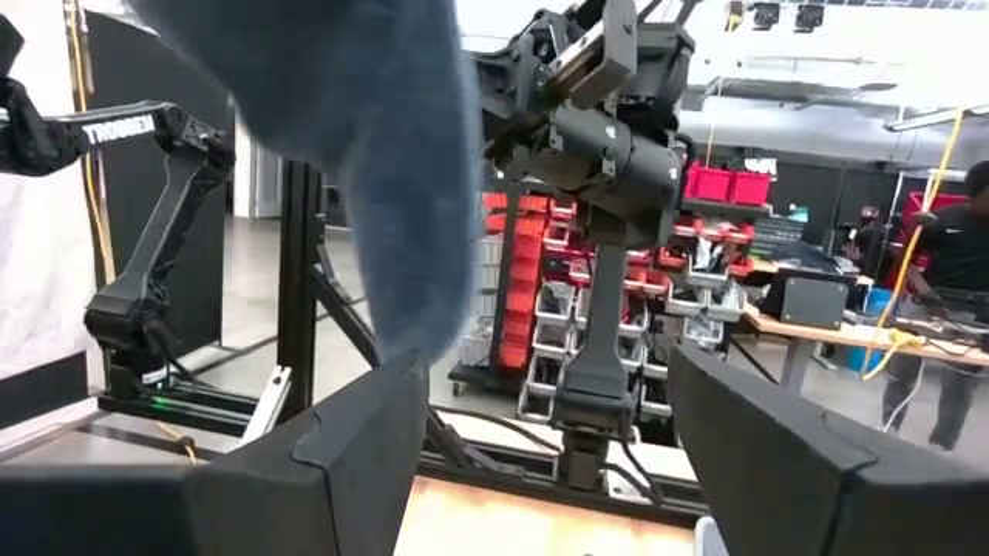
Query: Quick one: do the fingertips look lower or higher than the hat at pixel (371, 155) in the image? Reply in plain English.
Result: The fingertips are lower in the image.
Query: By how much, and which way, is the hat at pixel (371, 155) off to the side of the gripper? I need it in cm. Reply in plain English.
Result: Seen from the wrist camera, the hat at pixel (371, 155) is offset from the fingertips by 4.9 cm to the left.
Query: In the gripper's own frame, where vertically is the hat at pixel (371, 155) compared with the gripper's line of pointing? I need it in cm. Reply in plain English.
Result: The vertical component of the hat at pixel (371, 155)'s offset from the gripper axis, in the wrist image, is 3.8 cm up.
